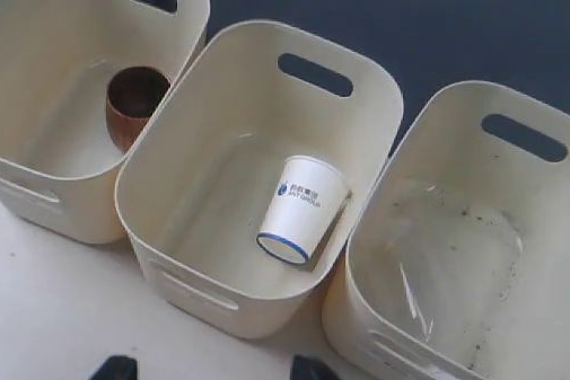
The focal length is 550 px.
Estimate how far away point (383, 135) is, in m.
0.483
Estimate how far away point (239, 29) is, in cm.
49.3
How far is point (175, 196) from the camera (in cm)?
55.7
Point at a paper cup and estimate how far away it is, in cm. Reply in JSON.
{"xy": [312, 192], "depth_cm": 50.8}
